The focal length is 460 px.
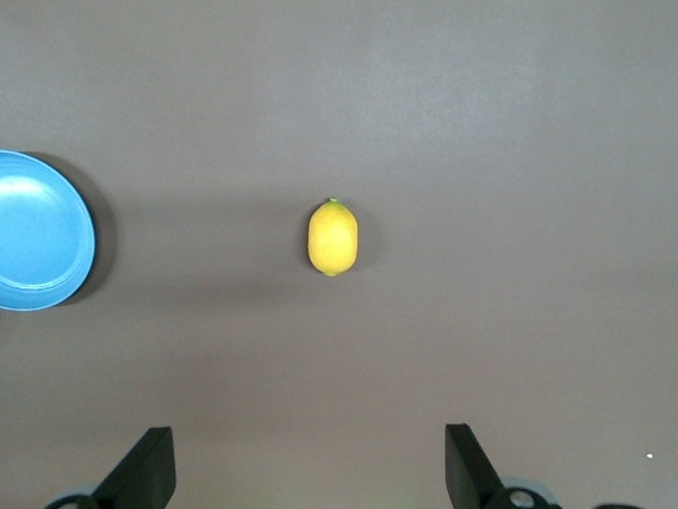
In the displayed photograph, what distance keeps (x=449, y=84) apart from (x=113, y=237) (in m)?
0.457

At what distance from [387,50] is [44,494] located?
0.781 metres

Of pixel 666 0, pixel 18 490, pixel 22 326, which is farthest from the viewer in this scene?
pixel 18 490

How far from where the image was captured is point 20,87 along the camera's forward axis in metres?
0.545

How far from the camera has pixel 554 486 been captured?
0.678m

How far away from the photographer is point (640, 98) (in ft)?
1.819

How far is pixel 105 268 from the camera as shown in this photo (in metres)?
0.595

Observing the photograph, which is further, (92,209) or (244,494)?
(244,494)

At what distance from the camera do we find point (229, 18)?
1.742ft

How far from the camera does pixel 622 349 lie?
2.063 ft

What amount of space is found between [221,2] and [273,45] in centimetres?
7.4

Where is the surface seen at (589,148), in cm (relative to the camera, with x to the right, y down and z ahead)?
(30.9, -13.1, 56.7)

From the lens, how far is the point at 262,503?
0.679m

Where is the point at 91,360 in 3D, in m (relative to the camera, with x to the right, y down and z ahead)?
(-0.338, 0.145, 0.624)

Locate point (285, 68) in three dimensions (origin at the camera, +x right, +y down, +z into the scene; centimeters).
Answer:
(-6.3, -21.8, 54.4)

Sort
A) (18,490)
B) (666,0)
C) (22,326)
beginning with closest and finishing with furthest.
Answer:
(666,0), (22,326), (18,490)

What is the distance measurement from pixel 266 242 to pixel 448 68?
0.305 meters

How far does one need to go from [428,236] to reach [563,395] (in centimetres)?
30.6

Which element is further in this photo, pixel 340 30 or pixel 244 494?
pixel 244 494

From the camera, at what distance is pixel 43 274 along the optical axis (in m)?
0.583

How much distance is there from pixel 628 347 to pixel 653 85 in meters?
0.342

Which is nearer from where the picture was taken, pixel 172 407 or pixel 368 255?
pixel 368 255

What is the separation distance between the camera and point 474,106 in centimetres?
55.5
